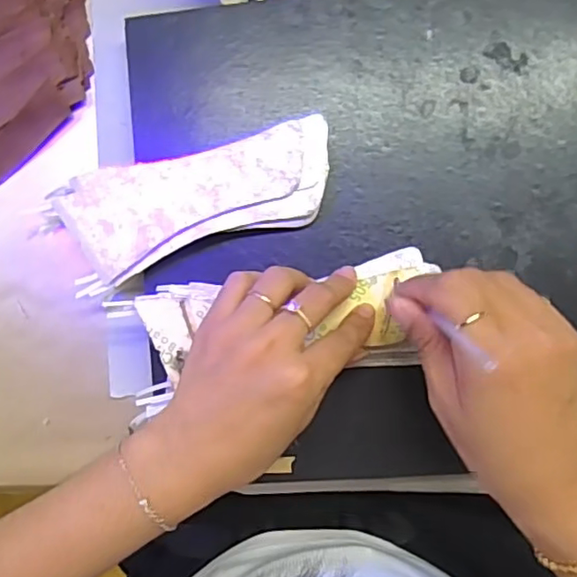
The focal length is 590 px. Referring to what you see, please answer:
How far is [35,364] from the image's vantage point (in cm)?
39.8

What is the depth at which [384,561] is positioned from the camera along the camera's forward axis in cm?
36.2

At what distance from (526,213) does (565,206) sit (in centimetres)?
2.3

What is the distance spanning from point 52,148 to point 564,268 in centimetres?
33.9

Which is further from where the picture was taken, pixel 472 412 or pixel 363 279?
pixel 363 279

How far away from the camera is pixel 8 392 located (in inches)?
15.75

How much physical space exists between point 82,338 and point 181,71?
19.1cm

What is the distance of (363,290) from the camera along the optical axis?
13.96 inches

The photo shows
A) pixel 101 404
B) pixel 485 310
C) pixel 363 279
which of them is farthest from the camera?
pixel 101 404

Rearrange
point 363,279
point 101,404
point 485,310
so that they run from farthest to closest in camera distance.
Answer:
point 101,404 > point 363,279 > point 485,310

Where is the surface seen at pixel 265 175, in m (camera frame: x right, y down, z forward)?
(-0.016, -0.068, 0.362)

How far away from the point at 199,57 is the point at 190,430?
0.784 feet

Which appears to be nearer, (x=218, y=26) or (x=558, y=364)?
(x=558, y=364)

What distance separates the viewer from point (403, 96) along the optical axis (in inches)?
14.92

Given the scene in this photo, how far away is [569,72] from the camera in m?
0.38

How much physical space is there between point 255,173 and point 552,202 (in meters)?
0.18

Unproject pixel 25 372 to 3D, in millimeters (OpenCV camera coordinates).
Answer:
(-187, 60, 398)

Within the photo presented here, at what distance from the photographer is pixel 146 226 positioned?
360 millimetres

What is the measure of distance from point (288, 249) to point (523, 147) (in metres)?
0.15

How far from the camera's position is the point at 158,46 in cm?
38.5

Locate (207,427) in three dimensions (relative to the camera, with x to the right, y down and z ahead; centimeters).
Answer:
(-4.1, 7.0, 29.1)

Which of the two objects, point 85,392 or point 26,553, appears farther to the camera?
point 85,392

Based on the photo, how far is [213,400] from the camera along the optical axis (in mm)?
292
